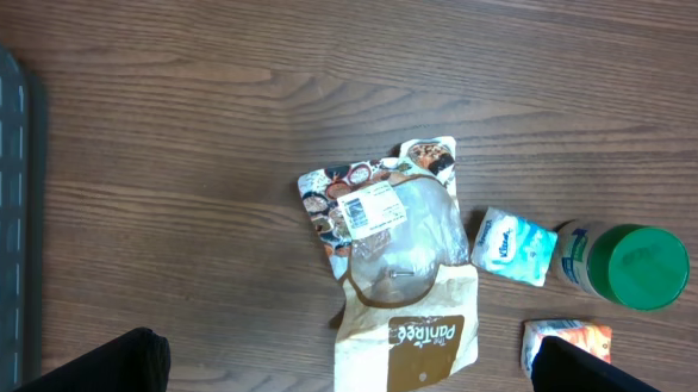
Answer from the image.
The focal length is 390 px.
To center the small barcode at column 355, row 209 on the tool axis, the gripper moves 0.6 cm to the right and 6.1 cm down.
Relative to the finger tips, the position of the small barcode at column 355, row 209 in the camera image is higher.
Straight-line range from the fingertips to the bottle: 29.1 cm.
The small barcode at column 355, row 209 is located 22.2 cm from the end effector's fingertips.
